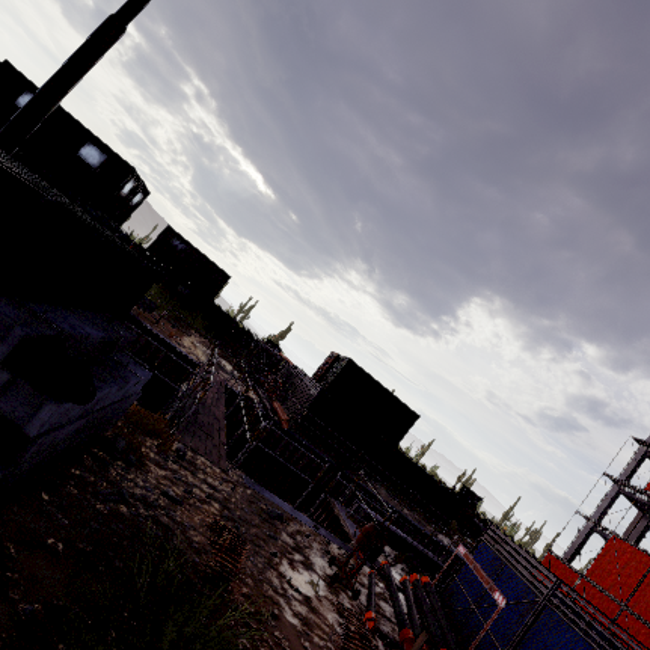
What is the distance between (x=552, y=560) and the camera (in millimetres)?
36195

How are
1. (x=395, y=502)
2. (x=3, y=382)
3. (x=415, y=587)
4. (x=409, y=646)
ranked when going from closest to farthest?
(x=3, y=382), (x=409, y=646), (x=415, y=587), (x=395, y=502)

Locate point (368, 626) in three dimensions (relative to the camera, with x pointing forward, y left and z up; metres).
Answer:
(7.99, -0.77, -5.31)

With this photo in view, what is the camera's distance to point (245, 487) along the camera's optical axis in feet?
34.8

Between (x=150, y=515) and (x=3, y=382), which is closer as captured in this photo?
(x=3, y=382)

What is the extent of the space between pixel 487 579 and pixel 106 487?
23.6 feet

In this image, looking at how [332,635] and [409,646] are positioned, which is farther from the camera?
[409,646]

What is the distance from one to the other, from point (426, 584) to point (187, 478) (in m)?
6.32

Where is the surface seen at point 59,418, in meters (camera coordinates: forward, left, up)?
(5.17, 2.70, -0.99)

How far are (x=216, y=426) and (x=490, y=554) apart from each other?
821 centimetres

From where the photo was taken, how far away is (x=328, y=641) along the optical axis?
21.7 ft

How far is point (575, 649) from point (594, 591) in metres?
33.0

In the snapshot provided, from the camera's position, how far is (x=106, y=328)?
7.51 metres

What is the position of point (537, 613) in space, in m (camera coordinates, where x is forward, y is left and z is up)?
(7.31, -3.52, -4.79)

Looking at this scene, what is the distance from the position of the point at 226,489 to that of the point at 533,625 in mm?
6141

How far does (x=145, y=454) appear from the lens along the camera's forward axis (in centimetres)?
831

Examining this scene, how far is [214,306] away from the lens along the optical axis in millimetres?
40631

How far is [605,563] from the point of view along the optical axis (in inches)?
1278

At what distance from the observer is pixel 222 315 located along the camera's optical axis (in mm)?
40925

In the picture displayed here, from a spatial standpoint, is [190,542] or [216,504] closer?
[190,542]

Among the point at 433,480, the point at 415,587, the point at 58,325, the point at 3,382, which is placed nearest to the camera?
the point at 3,382

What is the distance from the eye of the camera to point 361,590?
347 inches

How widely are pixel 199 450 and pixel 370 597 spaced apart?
4753mm
